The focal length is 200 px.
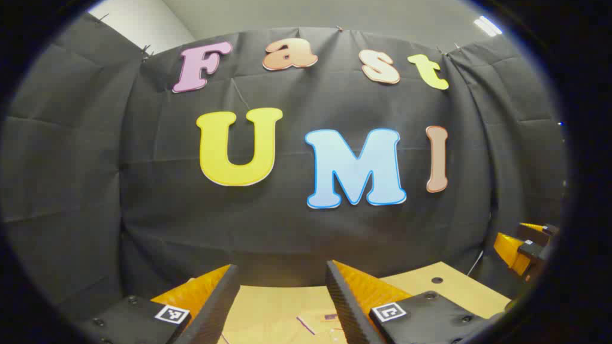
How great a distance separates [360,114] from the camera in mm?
839

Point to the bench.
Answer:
[455,287]

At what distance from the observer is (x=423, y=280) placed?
573 mm

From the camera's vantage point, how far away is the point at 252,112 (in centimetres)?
78.8

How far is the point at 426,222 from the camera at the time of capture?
0.757 meters

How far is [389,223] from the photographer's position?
730mm

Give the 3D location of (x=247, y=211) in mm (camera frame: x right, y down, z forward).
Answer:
(-218, 169, 685)

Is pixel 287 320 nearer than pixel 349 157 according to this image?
Yes

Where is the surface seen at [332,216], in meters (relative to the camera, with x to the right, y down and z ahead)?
(0.103, 0.189, 0.707)

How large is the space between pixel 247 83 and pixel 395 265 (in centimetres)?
123.3

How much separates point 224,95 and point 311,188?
2.199 feet

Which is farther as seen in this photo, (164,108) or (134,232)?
(164,108)

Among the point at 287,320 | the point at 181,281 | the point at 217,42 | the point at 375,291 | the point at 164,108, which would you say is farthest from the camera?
the point at 217,42

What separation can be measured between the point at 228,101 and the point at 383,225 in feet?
3.128

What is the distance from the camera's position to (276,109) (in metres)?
0.811

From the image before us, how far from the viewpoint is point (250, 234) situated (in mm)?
669

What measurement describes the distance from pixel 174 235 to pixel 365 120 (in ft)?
3.393

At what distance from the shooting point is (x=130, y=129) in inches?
28.88
